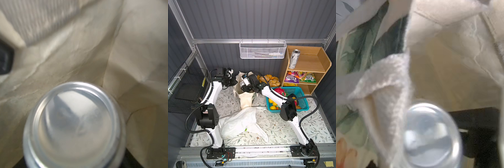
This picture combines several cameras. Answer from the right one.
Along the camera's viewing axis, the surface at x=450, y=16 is 6 in out.
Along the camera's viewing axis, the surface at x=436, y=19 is 5 in out.
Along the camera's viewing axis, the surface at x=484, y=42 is 7 in out.
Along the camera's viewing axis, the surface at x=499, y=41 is 6 in out.
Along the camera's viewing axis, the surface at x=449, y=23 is 6 in out.
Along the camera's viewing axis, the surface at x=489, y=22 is 6 in out.
